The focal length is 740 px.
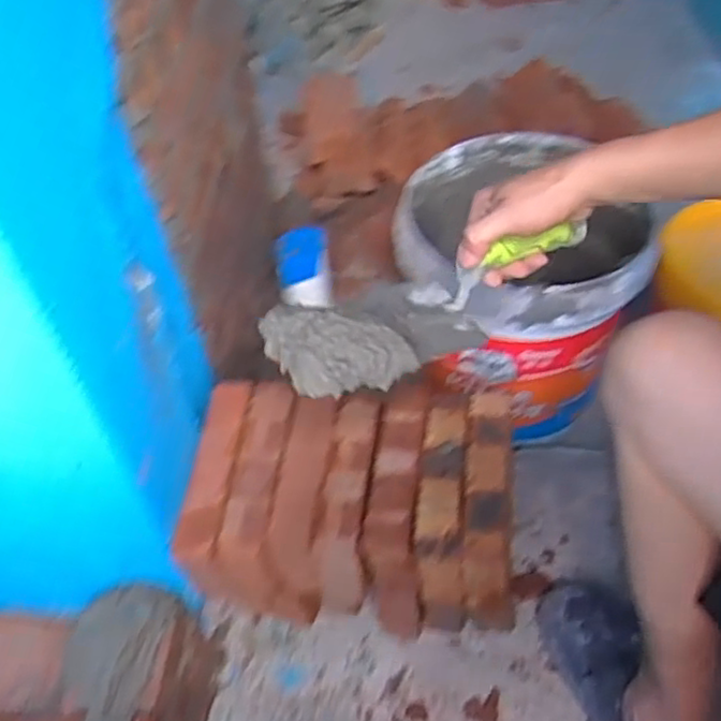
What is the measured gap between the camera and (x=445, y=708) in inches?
32.78

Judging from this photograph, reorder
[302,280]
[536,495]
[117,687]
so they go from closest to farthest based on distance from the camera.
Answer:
[117,687], [536,495], [302,280]

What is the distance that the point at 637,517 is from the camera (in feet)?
2.081

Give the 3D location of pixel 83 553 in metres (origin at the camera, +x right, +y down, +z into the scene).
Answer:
(-0.296, 0.205, 0.792)

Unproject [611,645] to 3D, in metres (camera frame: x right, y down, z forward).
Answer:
(0.268, 0.305, 0.795)

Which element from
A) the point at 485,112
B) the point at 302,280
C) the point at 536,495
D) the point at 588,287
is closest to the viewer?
the point at 588,287

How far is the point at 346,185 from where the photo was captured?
4.832 ft

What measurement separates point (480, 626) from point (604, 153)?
1.822 feet

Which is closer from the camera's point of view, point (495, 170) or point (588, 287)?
point (588, 287)

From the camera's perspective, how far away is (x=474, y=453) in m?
0.817

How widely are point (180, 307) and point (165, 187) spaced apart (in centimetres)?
12.8

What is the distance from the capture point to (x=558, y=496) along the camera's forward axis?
3.353 feet

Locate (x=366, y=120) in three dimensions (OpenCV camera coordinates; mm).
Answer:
(13, -521, 1613)

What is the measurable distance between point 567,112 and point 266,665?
134.5 centimetres

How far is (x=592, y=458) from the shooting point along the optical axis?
105.3 cm

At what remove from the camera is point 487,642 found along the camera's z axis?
87.3cm

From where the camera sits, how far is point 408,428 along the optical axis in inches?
33.09

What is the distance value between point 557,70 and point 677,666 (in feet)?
4.375

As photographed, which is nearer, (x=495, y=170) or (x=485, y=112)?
(x=495, y=170)

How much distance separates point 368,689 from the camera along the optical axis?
0.849m

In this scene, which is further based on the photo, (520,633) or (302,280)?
(302,280)

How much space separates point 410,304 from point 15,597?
0.582m

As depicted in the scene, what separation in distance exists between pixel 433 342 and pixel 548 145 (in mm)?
525
